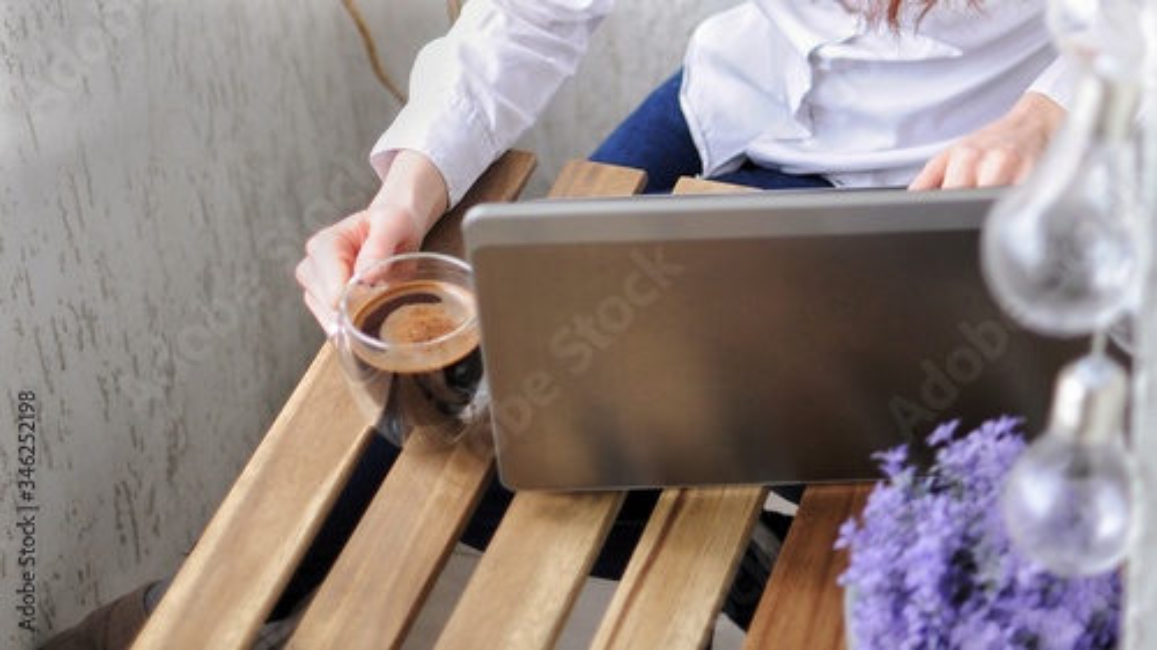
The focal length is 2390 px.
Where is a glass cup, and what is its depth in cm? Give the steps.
Position in the image: (413, 348)
Edge pixels: (396, 255), (431, 445)
Size in the image = √((431 - 396)² + (445 - 255)²) = 193 px
Real size ≈ 11.1 cm
Distance from the camera = focal length × real size / size in the image = 2390 × 11.1 / 193 = 137.5 cm
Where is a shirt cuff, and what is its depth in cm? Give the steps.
Position in the image: (440, 142)
Edge pixels: (387, 130), (500, 153)
Size in the image = √((500 - 387)² + (153 - 130)²) = 115 px
Real size ≈ 7.5 cm
Distance from the camera = focal length × real size / size in the image = 2390 × 7.5 / 115 = 155.9 cm
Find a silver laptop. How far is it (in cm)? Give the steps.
Position in the image: (741, 334)
Edge pixels: (482, 343), (1084, 343)
Size in the image = 1084 - 482 = 602 px
Real size ≈ 31.2 cm
Distance from the camera = focal length × real size / size in the image = 2390 × 31.2 / 602 = 123.9 cm
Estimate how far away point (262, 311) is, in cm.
207.2
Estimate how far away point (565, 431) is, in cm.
131.1
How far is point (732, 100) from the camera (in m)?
1.727
